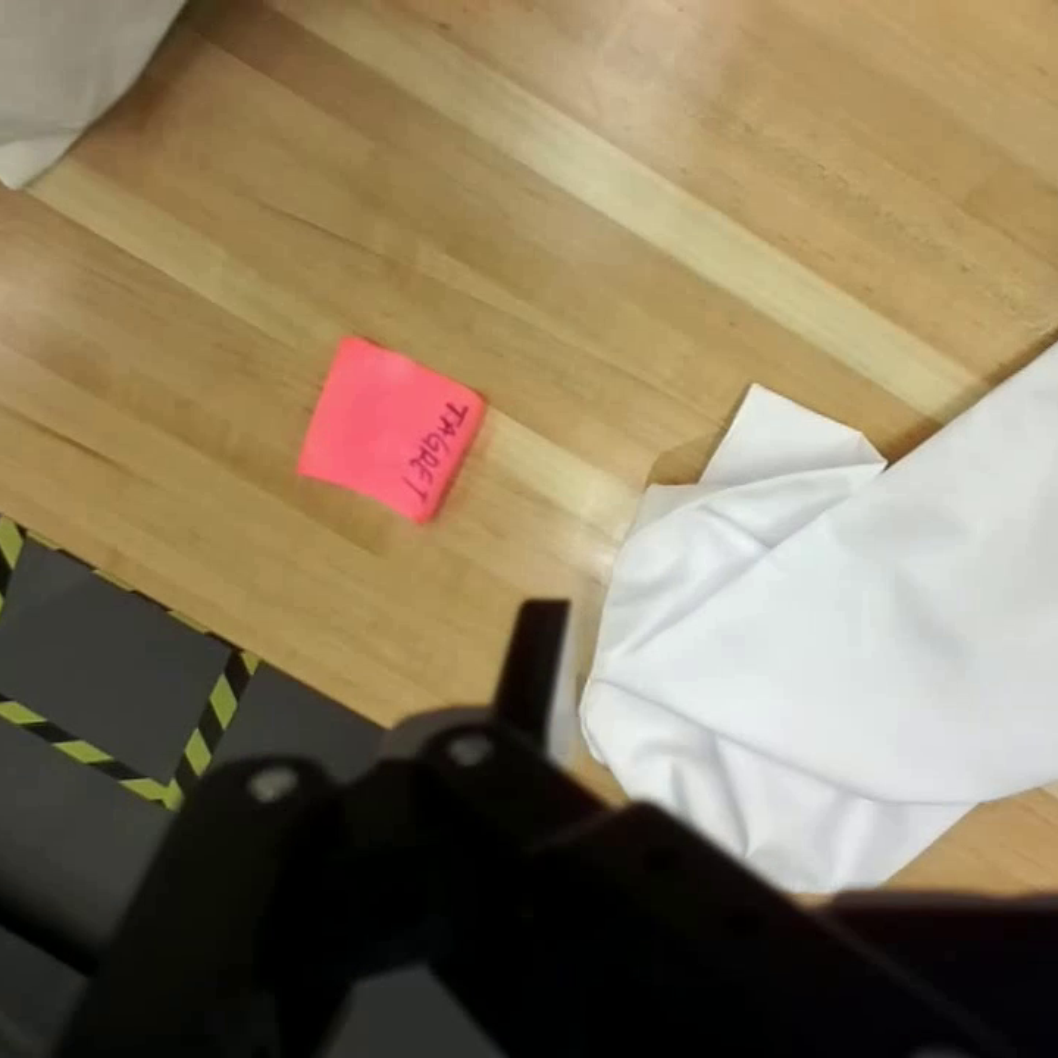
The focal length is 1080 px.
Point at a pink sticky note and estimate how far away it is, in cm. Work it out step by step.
Position in the image: (397, 416)
Endpoints: (319, 400), (460, 459)
Size in pixels = √((460 - 319)² + (459 - 400)²) = 153 px
Physical size ≈ 7.2 cm
Depth = focal length · physical size / size in pixels = 1080 · 7.2 / 153 = 50.8 cm
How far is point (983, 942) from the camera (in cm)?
9.0
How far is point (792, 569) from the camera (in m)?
0.50
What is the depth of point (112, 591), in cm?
166.1
